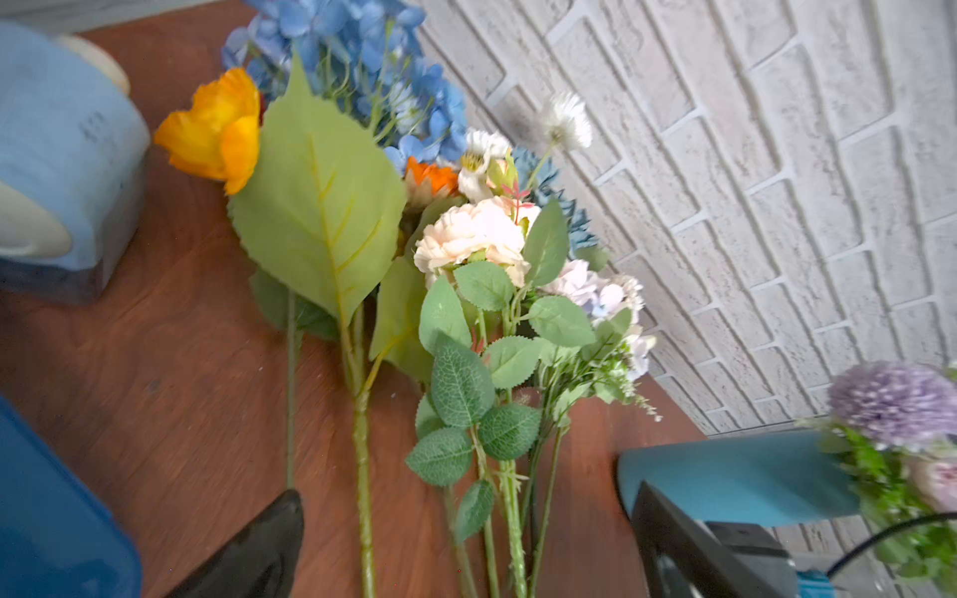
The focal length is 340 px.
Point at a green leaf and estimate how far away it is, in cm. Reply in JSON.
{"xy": [317, 206], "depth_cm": 20.0}
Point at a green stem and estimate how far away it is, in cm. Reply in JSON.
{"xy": [540, 546], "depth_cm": 29.4}
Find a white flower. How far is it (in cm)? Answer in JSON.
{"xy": [563, 119], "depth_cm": 34.7}
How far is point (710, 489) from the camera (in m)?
0.368
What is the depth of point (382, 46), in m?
0.240
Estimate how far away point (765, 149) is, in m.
0.412
